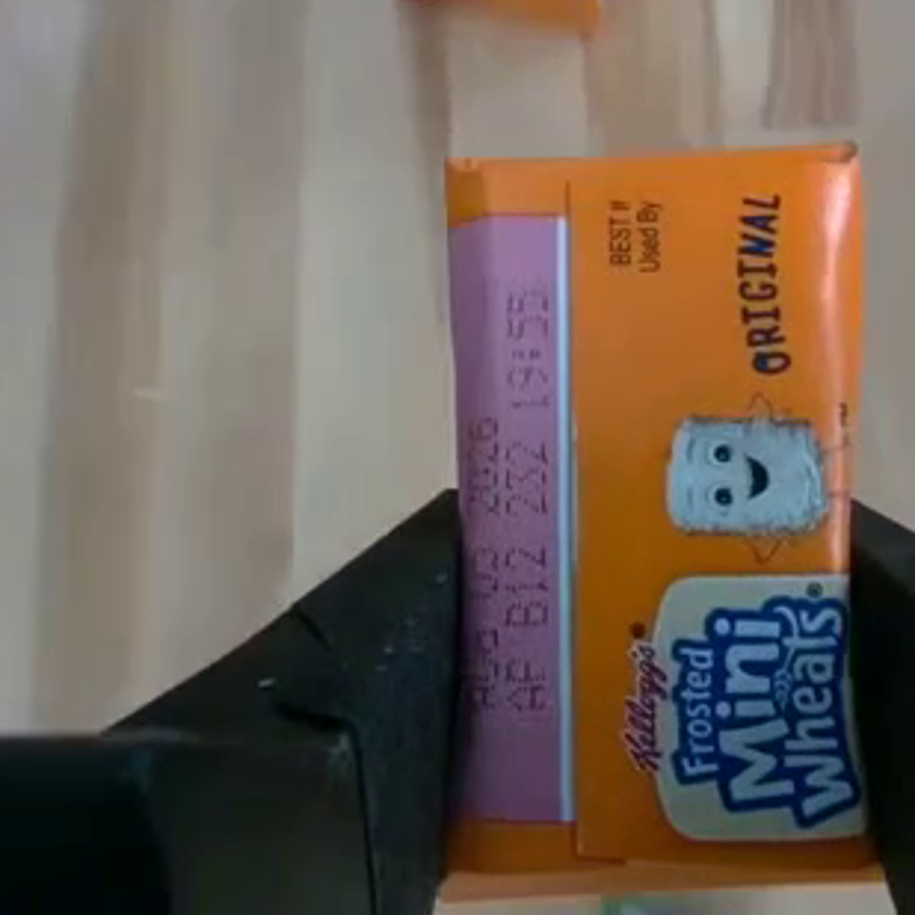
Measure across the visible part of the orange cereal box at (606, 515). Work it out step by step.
Actual size ~ 3.5 cm
Endpoints: (464, 518), (849, 512)
Size in the image = sqrt((849 - 464)**2 + (518 - 512)**2) = 385 px
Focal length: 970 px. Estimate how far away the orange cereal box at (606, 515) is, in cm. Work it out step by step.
Distance from the camera = focal length * actual size / size in the image = 970 * 3.5 / 385 = 8.8 cm
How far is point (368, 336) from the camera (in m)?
0.293
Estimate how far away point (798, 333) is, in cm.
8.9
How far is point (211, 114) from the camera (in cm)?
31.5
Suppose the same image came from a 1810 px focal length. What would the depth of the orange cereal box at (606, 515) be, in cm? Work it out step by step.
Distance from the camera = focal length * actual size / size in the image = 1810 * 3.5 / 385 = 16.5 cm
